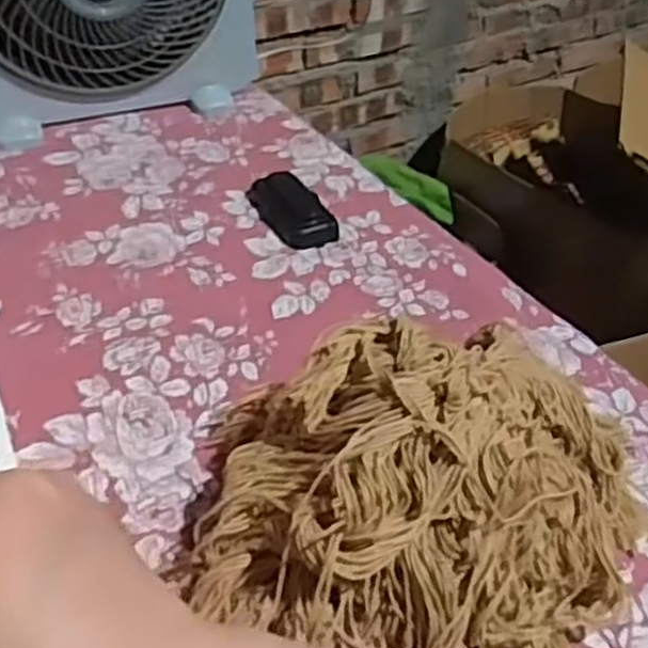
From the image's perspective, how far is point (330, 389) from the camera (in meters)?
0.477

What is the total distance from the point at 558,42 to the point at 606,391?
1.279 meters

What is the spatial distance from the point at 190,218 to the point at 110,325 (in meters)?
0.151

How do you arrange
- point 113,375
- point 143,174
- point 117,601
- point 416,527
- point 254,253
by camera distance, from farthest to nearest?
1. point 143,174
2. point 254,253
3. point 113,375
4. point 416,527
5. point 117,601

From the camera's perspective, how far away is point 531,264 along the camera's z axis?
50.55 inches

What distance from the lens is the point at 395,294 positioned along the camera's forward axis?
68.8 centimetres

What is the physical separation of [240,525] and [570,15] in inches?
58.76

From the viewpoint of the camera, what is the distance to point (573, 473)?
1.538 feet

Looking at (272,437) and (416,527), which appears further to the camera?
(272,437)

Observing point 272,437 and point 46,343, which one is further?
point 46,343

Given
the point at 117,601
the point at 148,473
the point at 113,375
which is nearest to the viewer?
the point at 117,601

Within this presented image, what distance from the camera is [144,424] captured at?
0.582m

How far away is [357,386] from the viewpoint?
0.472m

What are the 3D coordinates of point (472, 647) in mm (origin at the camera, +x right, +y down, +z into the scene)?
(80, 166, 435)

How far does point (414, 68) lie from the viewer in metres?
1.432

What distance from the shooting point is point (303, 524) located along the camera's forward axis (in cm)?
42.2

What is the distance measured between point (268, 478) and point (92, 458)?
144 mm

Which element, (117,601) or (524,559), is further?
(524,559)

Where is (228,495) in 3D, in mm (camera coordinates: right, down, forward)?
(-49, 92, 471)

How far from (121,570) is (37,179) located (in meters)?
0.636

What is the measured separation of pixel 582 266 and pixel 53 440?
903 millimetres

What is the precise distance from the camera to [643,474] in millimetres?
543

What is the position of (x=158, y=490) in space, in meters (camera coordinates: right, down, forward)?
(-0.099, 0.101, 0.543)
